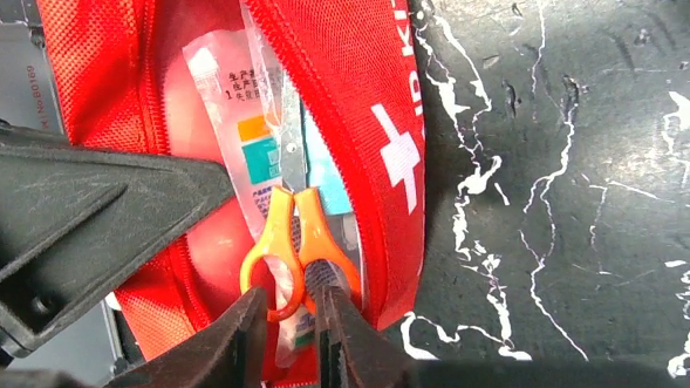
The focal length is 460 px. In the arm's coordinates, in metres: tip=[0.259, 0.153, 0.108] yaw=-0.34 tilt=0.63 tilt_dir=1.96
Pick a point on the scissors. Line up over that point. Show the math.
Scissors: at (319, 244)
Where the gripper would land: (294, 290)
Gap right in the image ≈ 0.007 m
Gap up in the image ≈ 0.016 m
Image right, in the arm's axes = (cos(yaw), sin(yaw)) = (cos(-0.34), sin(-0.34)) = (0.943, -0.333)
Image up, in the arm's axes = (-sin(yaw), cos(yaw)) = (0.333, 0.943)
Move = gap right * image right + gap up * image up = 0.007 * (0.943, -0.333) + 0.016 * (0.333, 0.943) = (0.012, 0.013) m
Target = tip + move = (0.259, 0.153) + (0.012, 0.013) = (0.271, 0.166) m
Length of the move = sqrt(0.012^2 + 0.013^2) = 0.018 m
Lined up already (within 0.02 m)? 0.018 < 0.02, so yes
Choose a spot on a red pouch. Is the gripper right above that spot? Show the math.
Red pouch: at (121, 15)
Where the gripper would land: (294, 290)
Gap right in the image ≈ -0.044 m
Gap up in the image ≈ 0.081 m
Image right, in the arm's axes = (cos(yaw), sin(yaw)) = (cos(-0.34), sin(-0.34)) = (0.943, -0.333)
Image up, in the arm's axes = (-sin(yaw), cos(yaw)) = (0.333, 0.943)
Move = gap right * image right + gap up * image up = -0.044 * (0.943, -0.333) + 0.081 * (0.333, 0.943) = (-0.015, 0.091) m
Target = tip + move = (0.259, 0.153) + (-0.015, 0.091) = (0.244, 0.244) m
Length of the move = sqrt((-0.015)^2 + 0.091^2) = 0.092 m
Lined up (within 0.02 m)? 0.092 >= 0.02, so no
